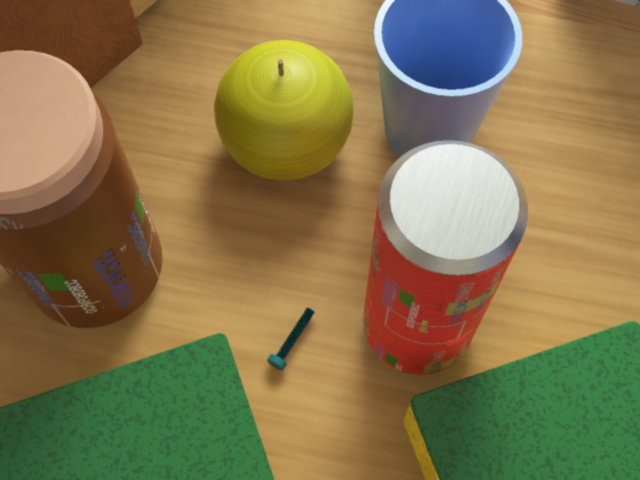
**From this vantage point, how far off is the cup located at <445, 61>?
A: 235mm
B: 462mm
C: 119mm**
B

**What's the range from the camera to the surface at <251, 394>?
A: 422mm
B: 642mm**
A

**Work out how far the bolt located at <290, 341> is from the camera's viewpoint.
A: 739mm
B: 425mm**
B

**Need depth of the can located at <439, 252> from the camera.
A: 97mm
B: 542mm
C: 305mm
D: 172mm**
C

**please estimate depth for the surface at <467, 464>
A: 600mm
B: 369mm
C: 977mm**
B

